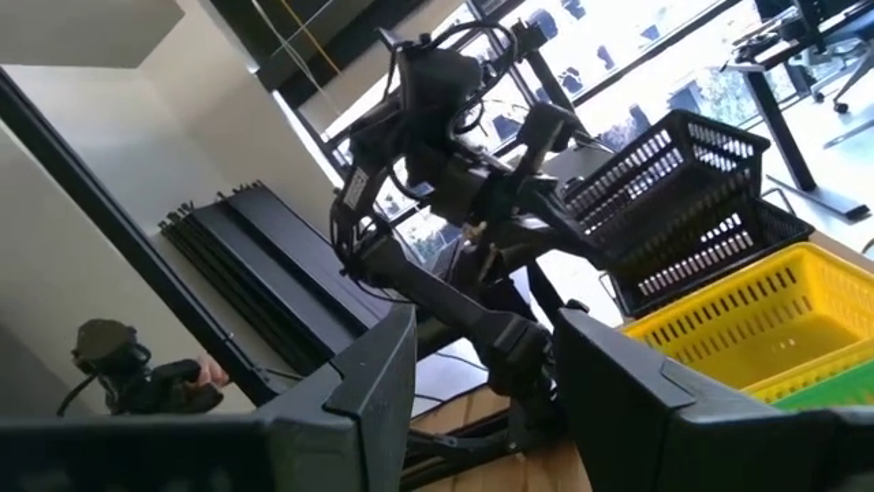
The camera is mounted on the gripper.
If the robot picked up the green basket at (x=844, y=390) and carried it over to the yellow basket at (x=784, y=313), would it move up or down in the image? up
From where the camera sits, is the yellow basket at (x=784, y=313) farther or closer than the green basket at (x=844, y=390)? farther
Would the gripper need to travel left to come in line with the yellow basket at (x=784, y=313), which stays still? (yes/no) no
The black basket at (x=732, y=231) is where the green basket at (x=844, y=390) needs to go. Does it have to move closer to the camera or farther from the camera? farther
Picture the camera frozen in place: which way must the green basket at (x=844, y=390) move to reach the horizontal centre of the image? left
